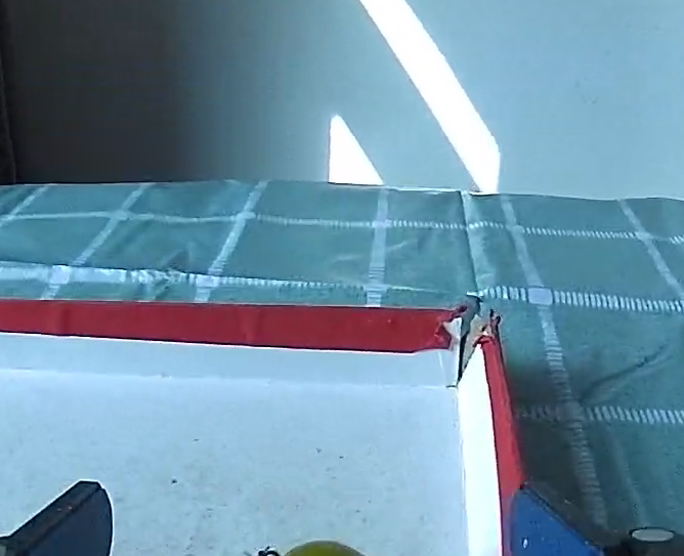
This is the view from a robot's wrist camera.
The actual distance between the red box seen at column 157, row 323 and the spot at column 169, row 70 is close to 89.2 cm.
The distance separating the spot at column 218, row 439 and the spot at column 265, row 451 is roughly 2.0 cm.
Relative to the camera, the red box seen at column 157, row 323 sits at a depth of 32.9 cm.
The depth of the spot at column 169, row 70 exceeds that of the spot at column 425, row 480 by 86.0 cm.
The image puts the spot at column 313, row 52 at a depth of 104.8 cm.
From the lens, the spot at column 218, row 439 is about 29.2 cm away.
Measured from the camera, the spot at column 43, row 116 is 123.7 cm away.
